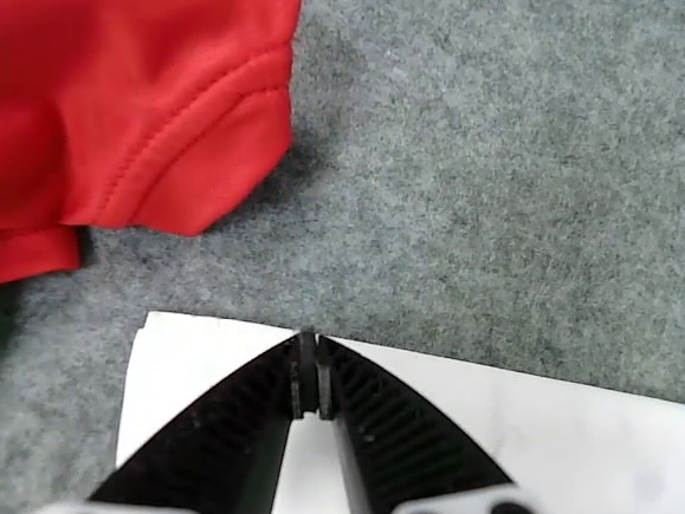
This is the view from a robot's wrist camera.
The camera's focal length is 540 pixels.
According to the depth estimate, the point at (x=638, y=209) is 163 millimetres from the camera.
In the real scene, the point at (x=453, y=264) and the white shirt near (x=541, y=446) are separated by 55 millimetres, point to point.
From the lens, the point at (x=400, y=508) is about 76 millimetres away.
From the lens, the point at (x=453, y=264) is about 155 millimetres away.
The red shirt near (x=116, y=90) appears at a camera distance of 110 millimetres.
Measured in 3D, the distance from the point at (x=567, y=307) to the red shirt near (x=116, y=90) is 130 millimetres.
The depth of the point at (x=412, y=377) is 148 millimetres.
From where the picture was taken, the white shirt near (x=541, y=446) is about 149 millimetres away.
